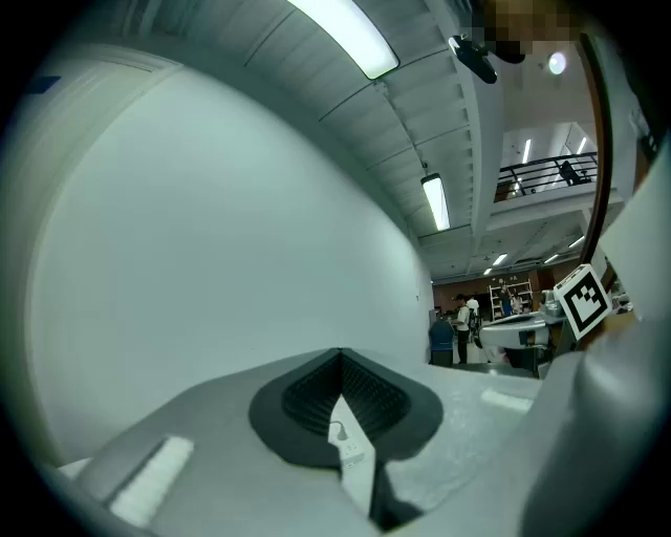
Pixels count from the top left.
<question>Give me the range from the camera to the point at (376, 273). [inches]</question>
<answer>46.8</answer>
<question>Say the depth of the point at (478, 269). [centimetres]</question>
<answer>427.7</answer>
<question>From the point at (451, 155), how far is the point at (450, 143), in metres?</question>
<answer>0.164</answer>
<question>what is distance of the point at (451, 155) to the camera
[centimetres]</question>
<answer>119.1</answer>
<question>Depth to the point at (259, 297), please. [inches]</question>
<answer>19.1</answer>
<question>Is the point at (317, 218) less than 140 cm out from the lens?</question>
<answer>yep</answer>
